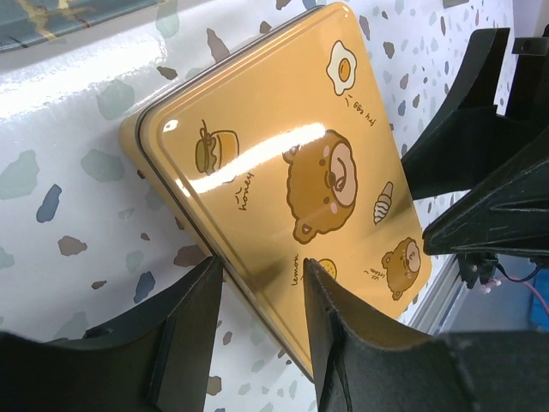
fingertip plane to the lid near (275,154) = 3cm.
